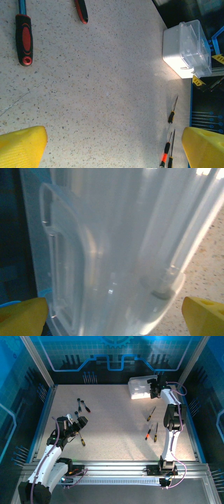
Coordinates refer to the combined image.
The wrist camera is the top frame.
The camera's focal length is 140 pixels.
For the fingers to line up with the red-and-black screwdriver at x=24, y=40, the hand should shift 11.7 cm left.
In the pointing direction, the distance still to close between the jaws and the red-and-black screwdriver at x=24, y=40 is 11.2 cm.
